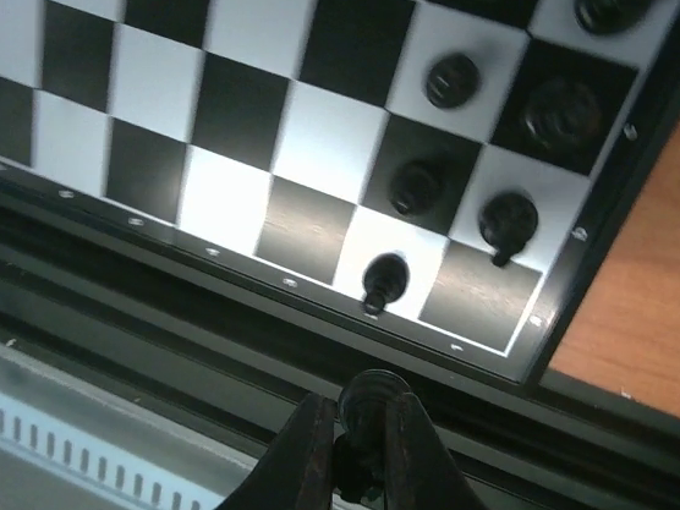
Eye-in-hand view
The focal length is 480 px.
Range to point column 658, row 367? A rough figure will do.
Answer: 16 cm.
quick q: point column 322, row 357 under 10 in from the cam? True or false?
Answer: True.
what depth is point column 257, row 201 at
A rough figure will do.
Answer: 17 cm.
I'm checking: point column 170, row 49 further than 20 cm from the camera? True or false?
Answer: False.
